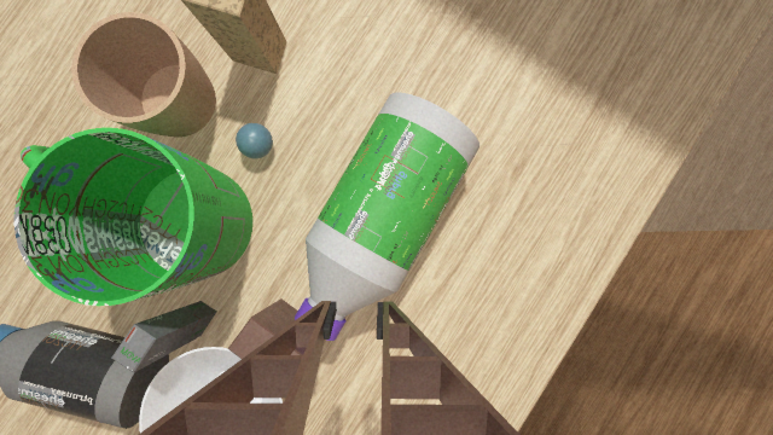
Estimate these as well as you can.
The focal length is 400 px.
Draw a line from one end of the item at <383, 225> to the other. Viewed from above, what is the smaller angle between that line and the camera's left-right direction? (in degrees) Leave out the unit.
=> 60
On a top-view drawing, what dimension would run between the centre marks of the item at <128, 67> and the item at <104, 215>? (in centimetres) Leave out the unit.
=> 9.2
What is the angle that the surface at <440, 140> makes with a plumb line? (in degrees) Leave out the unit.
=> 74
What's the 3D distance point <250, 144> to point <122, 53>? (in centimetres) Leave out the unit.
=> 10.1
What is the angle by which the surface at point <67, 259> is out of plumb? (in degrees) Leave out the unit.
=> 0
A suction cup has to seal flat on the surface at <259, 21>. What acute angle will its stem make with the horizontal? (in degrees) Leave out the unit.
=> 0
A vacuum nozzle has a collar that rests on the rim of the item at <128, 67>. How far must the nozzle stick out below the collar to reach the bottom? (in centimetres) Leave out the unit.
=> 5.5
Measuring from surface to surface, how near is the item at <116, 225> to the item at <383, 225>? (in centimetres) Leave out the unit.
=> 4.4
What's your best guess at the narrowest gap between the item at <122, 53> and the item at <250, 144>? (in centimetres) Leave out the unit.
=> 2.6
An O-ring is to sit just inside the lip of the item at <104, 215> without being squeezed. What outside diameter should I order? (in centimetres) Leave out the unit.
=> 8.3
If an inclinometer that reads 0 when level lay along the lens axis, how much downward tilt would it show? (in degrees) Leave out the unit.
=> 87
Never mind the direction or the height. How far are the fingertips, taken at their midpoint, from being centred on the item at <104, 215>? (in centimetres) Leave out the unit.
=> 13.1
